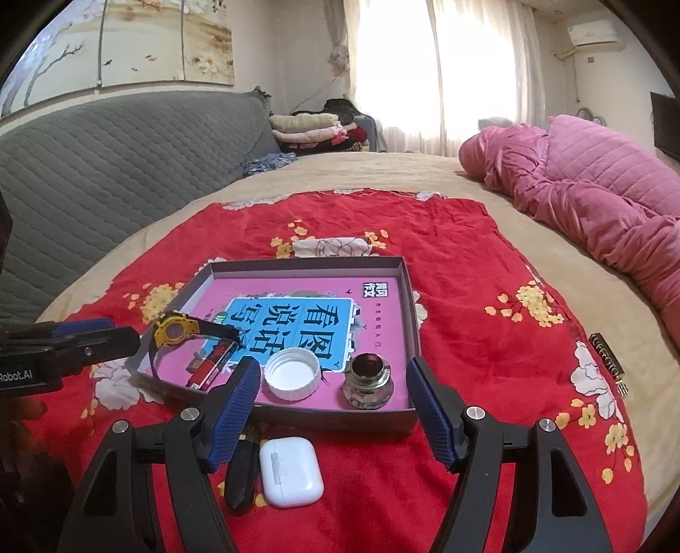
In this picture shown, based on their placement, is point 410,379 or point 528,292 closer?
point 410,379

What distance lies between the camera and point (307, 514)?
0.133 metres

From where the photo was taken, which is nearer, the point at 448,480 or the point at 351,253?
the point at 448,480

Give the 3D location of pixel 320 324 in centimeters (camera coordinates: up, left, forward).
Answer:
(-3.6, 1.7, 29.1)

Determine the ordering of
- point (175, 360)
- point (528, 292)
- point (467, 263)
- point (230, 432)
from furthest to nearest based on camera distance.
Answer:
point (467, 263) > point (528, 292) > point (175, 360) > point (230, 432)

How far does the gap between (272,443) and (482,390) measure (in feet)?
0.614

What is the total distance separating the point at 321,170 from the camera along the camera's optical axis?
1110mm

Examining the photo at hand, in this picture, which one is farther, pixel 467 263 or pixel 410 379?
pixel 467 263

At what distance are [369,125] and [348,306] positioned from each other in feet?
8.413

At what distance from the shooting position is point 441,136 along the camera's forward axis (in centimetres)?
219.3

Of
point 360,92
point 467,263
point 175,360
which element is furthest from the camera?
point 360,92

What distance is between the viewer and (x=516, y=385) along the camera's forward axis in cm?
19.5

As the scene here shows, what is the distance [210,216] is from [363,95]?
8.029ft

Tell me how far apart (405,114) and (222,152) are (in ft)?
6.610

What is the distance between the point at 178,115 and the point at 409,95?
2250 mm

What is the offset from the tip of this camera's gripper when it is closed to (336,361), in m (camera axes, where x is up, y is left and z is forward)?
(-0.030, 0.000, 0.117)

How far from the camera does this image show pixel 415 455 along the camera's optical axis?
0.166 m

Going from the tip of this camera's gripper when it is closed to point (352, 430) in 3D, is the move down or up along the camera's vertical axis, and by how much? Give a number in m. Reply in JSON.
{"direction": "down", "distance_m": 0.073}

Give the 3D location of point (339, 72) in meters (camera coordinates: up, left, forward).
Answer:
(2.275, -0.047, 2.020)

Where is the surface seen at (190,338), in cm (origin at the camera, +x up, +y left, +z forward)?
(-5.8, 18.0, 28.6)

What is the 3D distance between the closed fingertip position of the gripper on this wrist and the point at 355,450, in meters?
0.102

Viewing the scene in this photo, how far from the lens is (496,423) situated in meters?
0.065

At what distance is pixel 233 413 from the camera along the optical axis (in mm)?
81

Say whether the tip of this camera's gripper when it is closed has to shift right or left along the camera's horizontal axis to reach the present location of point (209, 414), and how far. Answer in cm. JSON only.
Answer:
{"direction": "left", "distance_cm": 4.2}

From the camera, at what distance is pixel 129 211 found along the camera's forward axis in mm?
662

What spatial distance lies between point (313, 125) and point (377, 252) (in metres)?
1.675

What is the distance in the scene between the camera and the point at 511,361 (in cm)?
22.3
